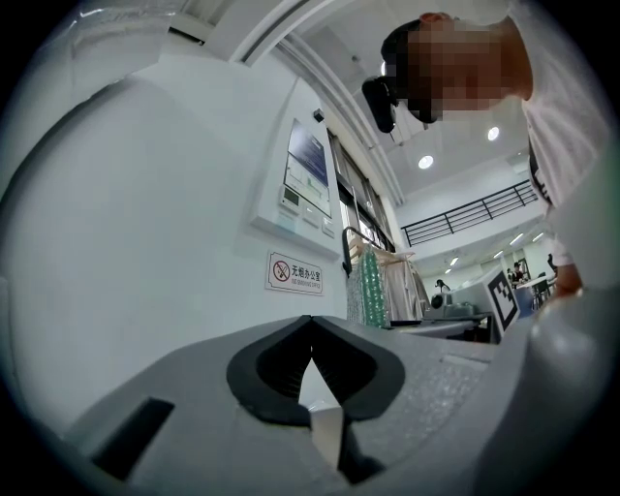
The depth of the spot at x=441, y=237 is 4.26 meters.
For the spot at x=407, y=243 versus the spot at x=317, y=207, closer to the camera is the spot at x=317, y=207.
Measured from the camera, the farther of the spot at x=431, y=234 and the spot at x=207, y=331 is the spot at x=431, y=234.
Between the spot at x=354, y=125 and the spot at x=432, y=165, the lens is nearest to the spot at x=354, y=125.
